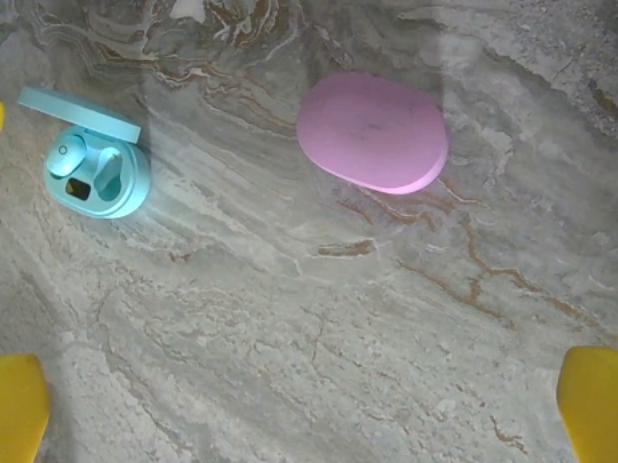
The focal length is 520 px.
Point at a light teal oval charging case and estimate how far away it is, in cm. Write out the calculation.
Location: (107, 186)
Edges: (74, 98), (113, 218)
Apparent span = √((113 - 74)² + (218 - 98)²) = 126 px
Real span ≈ 5.9 cm
Distance = focal length · real span / apparent span = 520 · 5.9 / 126 = 24.3 cm
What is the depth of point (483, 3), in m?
0.213
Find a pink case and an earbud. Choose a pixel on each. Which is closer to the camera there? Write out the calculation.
Pink case: at (369, 128), depth ≈ 19.4 cm
Earbud: at (66, 155), depth ≈ 25.2 cm
Depths: 19.4 < 25.2
Answer: pink case
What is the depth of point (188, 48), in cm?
26.3
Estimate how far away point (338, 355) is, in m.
0.212
